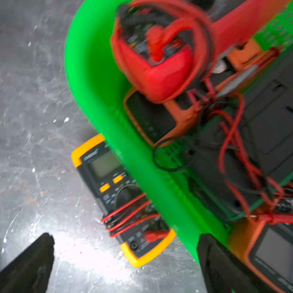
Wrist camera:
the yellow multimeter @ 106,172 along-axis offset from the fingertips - 3.6 inches
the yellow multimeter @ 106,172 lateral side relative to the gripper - Left
